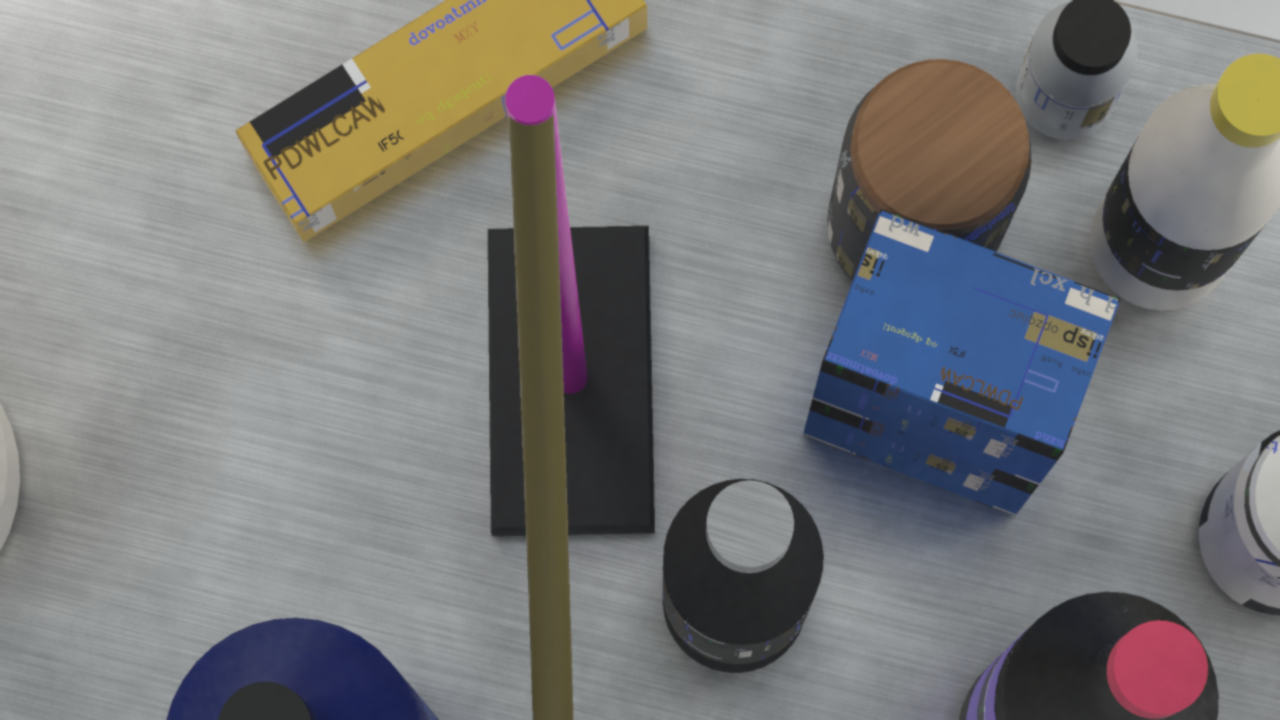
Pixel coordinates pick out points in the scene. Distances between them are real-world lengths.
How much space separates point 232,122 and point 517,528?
216mm

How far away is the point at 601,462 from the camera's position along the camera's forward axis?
52.91 inches

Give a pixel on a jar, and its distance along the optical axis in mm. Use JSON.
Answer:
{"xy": [930, 158], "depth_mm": 1240}

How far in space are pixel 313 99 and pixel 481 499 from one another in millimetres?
180

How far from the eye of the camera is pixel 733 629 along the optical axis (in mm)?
1201

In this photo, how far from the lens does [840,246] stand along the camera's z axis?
1342mm

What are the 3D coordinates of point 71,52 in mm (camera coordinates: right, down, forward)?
(-243, -132, 1394)

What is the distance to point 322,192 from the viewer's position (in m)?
1.35

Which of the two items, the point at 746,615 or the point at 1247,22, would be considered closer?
the point at 746,615

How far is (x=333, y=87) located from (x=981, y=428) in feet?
1.07

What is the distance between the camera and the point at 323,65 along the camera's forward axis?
4.567 feet

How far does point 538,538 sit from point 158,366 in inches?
16.25

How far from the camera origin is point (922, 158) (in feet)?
4.07

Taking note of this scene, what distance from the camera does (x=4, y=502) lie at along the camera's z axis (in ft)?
4.36

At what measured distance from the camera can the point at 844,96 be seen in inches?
54.65

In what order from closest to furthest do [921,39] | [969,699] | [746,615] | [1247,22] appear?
[746,615]
[969,699]
[921,39]
[1247,22]

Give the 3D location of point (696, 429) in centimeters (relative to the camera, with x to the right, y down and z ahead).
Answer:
(2.4, 2.9, 136.1)

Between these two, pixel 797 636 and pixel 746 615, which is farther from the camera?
pixel 797 636
